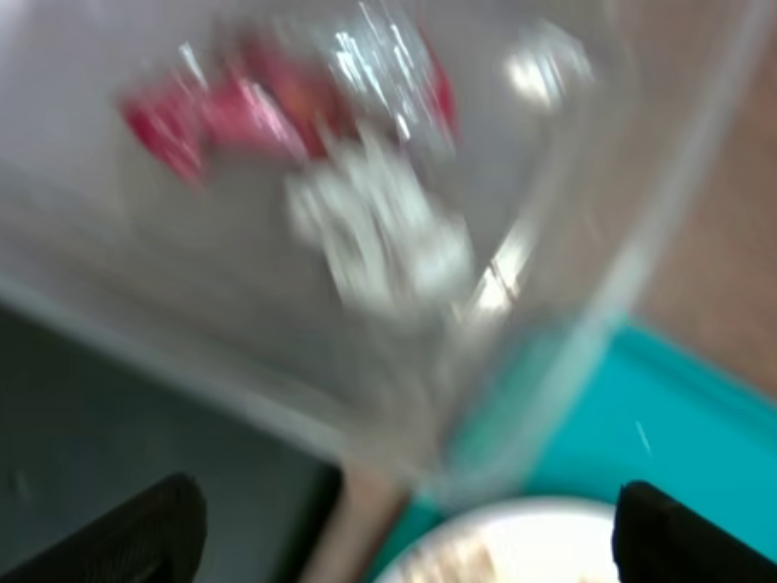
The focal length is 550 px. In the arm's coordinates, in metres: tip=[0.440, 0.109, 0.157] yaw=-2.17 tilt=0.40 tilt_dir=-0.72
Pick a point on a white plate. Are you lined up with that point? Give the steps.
White plate: pixel (543, 536)
Where the gripper would land: (391, 360)
Offset right in the image ≈ 0.073 m
Offset up in the image ≈ -0.084 m
Image right, in the arm's axes = (cos(yaw), sin(yaw)) = (cos(-2.17), sin(-2.17)) = (-0.564, -0.826)
Image up, in the arm's axes = (-sin(yaw), cos(yaw)) = (0.826, -0.564)
Move = offset right × image right + offset up × image up = 0.073 × (-0.564, -0.826) + (-0.084) × (0.826, -0.564) = (-0.111, -0.013) m
New position = tip + move = (0.440, 0.109) + (-0.111, -0.013) = (0.329, 0.096) m
Length of the move = √((-0.111)² + (-0.013)²) = 0.112 m
Lined up (within 0.02 m)? 0.112 ≥ 0.02, so no
